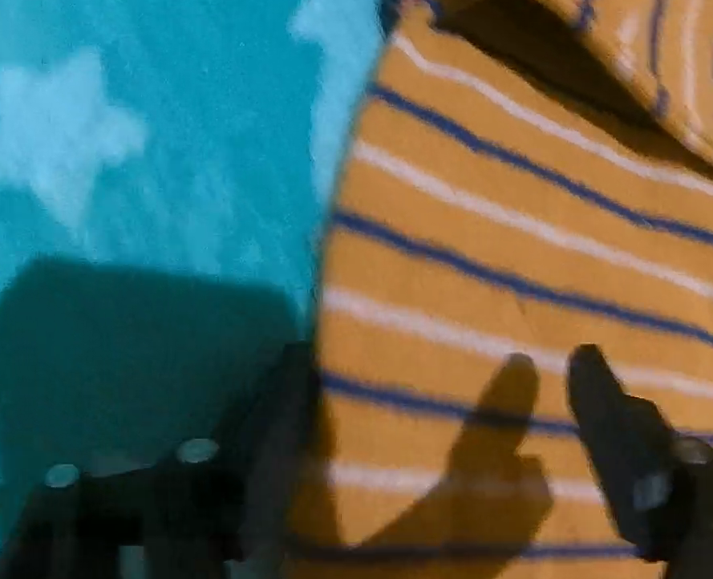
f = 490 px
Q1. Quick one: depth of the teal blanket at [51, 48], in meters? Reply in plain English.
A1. That's 0.117 metres.

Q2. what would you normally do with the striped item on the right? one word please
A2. wear

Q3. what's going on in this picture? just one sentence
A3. a dark gripper is reaching over a mustard-yellow piece of clothing with white and navy stripes, lying on teal fabric with pale star shapes.

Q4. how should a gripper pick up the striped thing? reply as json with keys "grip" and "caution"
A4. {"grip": "pinch a fold or edge of the fabric and lift slowly", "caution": "it's soft and floppy, so avoid grabbing the cloth underneath too"}

